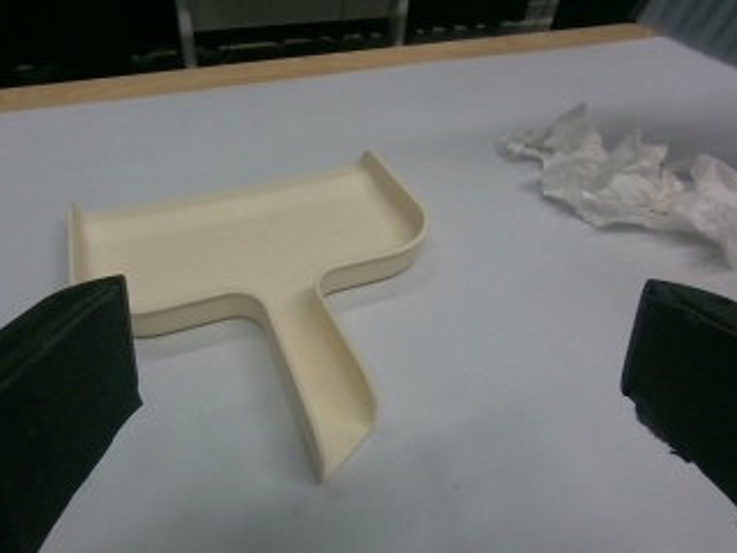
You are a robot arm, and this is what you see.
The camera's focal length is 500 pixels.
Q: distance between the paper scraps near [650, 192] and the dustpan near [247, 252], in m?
~0.254 m

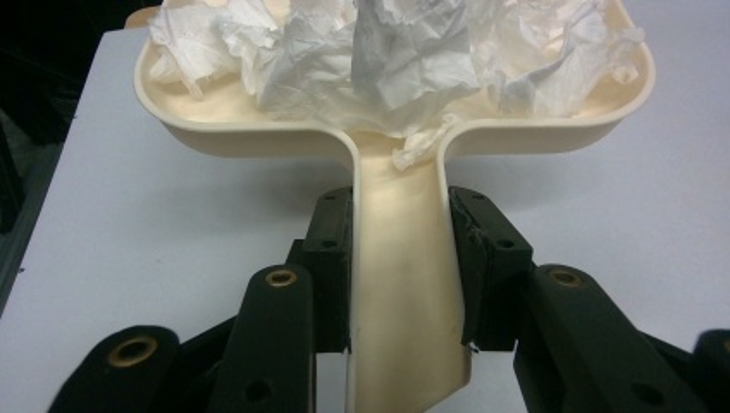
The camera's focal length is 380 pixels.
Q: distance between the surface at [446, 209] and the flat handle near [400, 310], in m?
~0.028 m

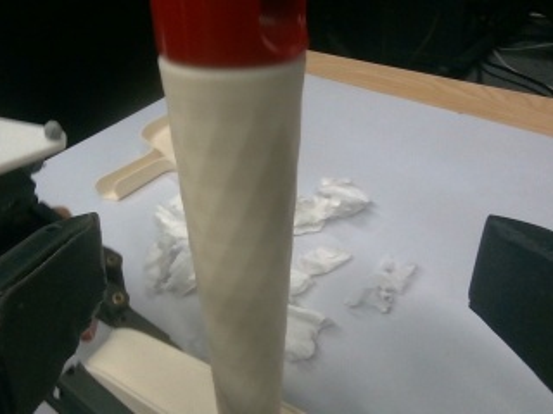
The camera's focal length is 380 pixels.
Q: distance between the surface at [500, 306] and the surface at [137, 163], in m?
~0.415 m

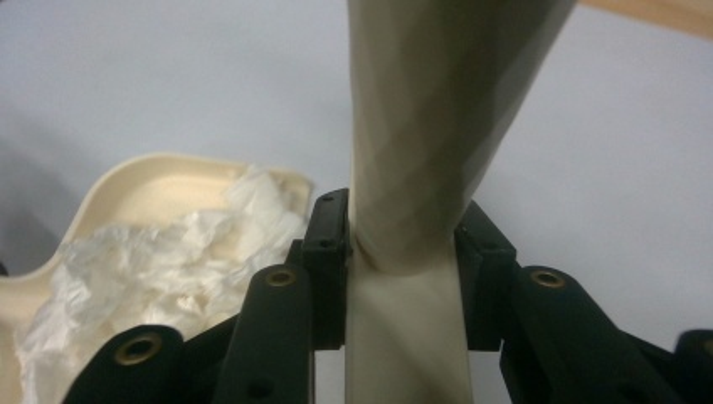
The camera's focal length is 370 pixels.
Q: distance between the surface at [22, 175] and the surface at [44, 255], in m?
~0.064 m

